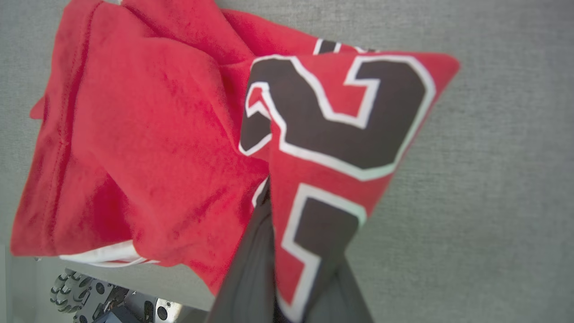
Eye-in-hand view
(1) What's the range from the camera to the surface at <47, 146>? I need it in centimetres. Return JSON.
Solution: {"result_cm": 15.8}
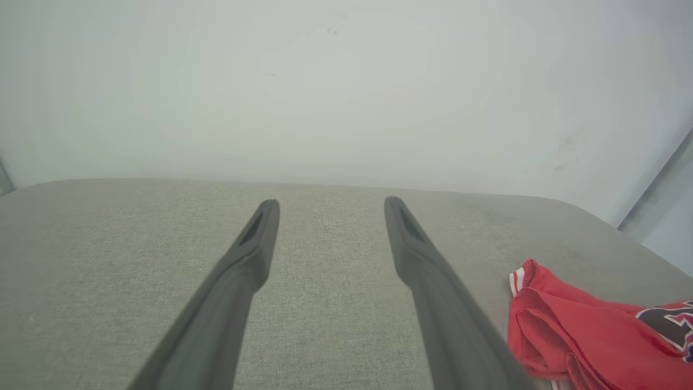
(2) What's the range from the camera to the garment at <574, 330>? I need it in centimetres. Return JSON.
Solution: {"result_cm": 26.1}
